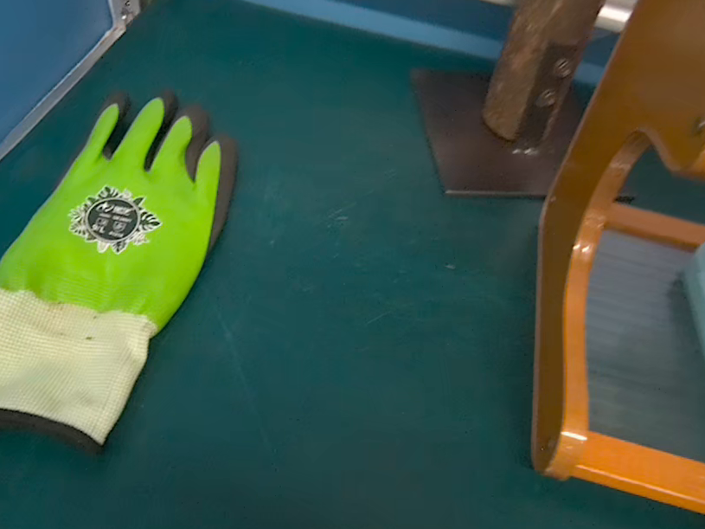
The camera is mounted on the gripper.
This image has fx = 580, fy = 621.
[INFO] width of the green glove at pixel (100, 268): 8.5 cm.
[INFO] the green glove at pixel (100, 268) z distance from camera: 28.1 cm.
